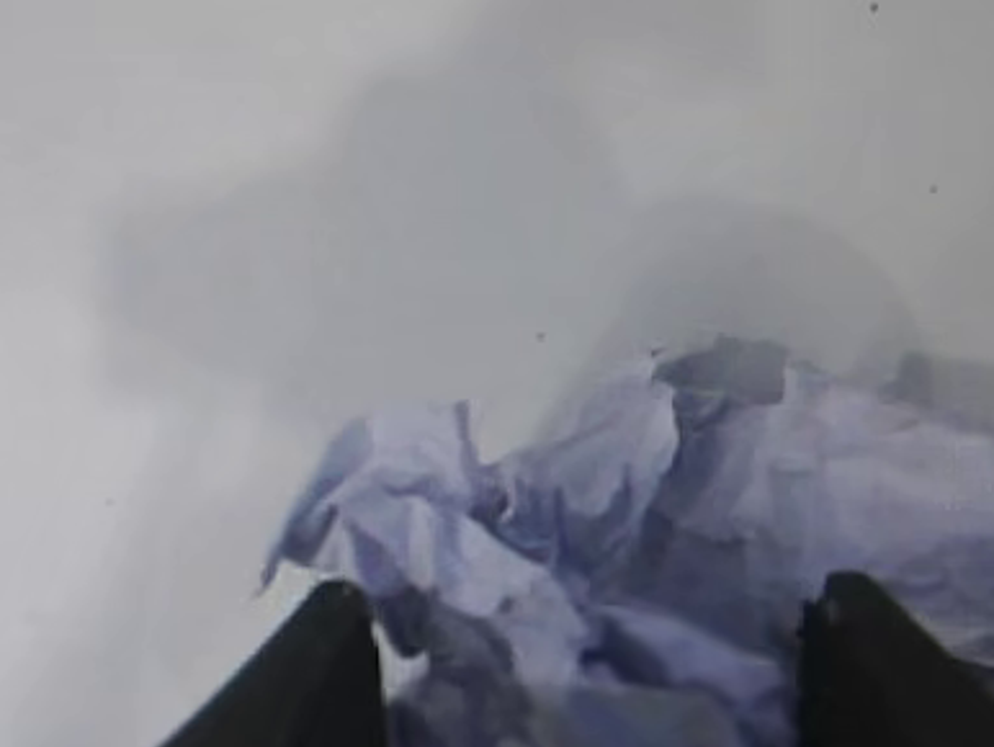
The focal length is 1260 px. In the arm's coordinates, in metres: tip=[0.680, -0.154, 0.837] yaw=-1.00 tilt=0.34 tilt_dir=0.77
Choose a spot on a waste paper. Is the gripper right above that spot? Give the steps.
Waste paper: pixel (678, 619)
Where the gripper would land: (583, 616)
Gap right in the picture ~ 0.010 m
Gap up in the picture ~ 0.002 m
Picture right, in the arm's axes = (cos(yaw), sin(yaw)) = (cos(-1.00), sin(-1.00)) = (0.540, -0.841)
Picture up, in the arm's axes = (-sin(yaw), cos(yaw)) = (0.841, 0.540)
Move = gap right * picture right + gap up * picture up = 0.010 * (0.540, -0.841) + 0.002 * (0.841, 0.540) = (0.007, -0.007) m
Goal = tip + move = (0.680, -0.154) + (0.007, -0.007) = (0.687, -0.161) m
Distance to move = sqrt(0.007**2 + (-0.007)**2) = 0.010 m
Lined up (within 0.02 m)? 0.010 < 0.02, so yes
